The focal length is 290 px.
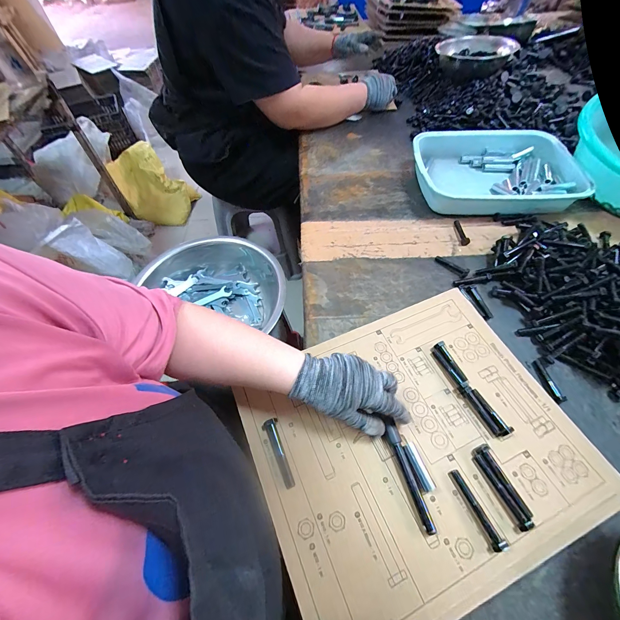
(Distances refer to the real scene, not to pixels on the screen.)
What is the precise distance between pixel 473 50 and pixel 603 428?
1063 millimetres

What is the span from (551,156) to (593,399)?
1.809ft

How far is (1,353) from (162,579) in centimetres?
15.0

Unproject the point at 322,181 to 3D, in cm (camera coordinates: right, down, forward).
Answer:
(3.0, -30.2, 68.2)

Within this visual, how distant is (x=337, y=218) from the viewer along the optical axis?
600mm

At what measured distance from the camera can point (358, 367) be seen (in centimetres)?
33.4

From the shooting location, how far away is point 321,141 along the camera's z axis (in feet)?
2.53

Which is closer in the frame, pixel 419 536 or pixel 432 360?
pixel 419 536

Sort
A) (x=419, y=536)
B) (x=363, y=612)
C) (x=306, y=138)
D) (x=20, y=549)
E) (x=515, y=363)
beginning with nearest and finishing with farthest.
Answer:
(x=20, y=549) < (x=363, y=612) < (x=419, y=536) < (x=515, y=363) < (x=306, y=138)

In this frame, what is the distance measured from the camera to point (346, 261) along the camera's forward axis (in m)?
0.54

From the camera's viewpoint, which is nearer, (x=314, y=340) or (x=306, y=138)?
(x=314, y=340)

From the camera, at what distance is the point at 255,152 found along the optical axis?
34.08 inches

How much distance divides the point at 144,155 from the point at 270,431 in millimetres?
2245

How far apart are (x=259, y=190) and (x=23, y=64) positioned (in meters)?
1.34

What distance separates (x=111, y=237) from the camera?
143.0 centimetres

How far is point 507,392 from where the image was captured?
0.39 m

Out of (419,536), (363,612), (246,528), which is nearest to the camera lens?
(246,528)

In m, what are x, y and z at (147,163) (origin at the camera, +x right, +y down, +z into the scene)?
(-1.094, -0.988, 1.949)

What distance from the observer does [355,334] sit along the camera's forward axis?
428mm

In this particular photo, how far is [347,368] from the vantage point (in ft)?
1.09

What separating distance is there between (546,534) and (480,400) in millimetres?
141

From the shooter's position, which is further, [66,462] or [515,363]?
[515,363]

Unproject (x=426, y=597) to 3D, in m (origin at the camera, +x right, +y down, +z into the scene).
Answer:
(0.111, 0.275, 0.277)
